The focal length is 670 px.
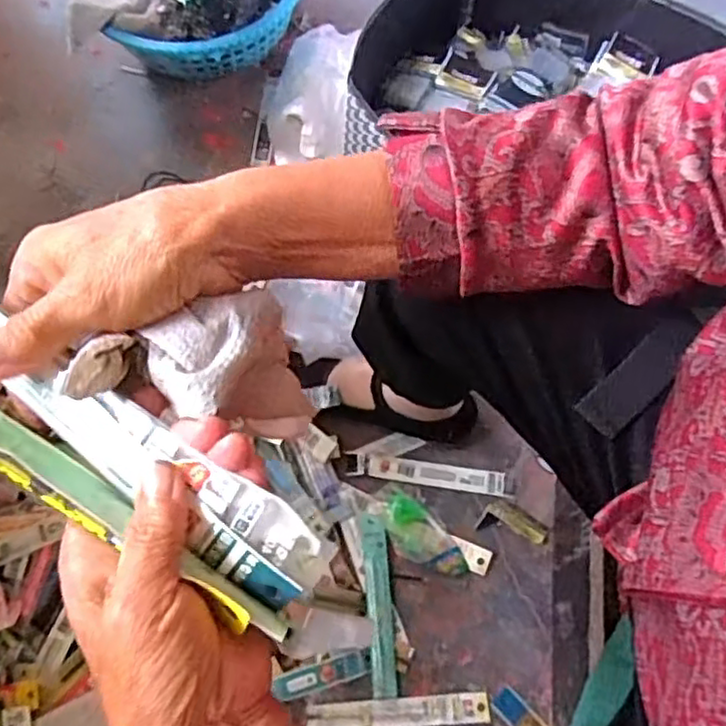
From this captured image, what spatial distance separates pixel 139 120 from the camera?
3.129 feet

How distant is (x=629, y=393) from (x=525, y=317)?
0.231 ft

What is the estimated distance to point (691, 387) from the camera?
0.278 meters

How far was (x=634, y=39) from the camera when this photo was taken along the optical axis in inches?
32.85

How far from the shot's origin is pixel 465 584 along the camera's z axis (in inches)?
28.31

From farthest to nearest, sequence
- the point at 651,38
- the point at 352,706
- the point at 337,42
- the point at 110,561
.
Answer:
the point at 337,42
the point at 651,38
the point at 352,706
the point at 110,561

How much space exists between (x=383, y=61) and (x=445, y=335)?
630 mm

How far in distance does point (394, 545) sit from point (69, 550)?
51.5 cm

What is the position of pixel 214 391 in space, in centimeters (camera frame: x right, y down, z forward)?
(-5.8, 1.1, 26.0)

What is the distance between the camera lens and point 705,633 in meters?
0.239

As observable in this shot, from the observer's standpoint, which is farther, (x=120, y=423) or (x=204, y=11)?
(x=204, y=11)

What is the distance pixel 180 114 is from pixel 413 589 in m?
0.717

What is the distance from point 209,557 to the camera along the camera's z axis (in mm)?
264

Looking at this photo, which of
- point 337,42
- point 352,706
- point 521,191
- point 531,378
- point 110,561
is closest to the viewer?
point 110,561

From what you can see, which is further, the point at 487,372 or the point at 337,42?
the point at 337,42

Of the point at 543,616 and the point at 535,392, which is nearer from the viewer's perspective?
the point at 535,392

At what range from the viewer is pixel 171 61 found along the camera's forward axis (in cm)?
93.4

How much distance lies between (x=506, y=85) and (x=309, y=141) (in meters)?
0.264

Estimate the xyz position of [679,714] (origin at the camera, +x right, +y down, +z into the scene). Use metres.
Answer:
(0.117, 0.129, 0.256)

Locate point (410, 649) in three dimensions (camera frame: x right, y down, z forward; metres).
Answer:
(0.048, 0.291, 0.698)

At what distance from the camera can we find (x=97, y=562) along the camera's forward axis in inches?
9.93

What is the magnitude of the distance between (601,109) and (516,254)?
0.244 ft

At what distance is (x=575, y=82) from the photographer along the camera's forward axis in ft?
2.903
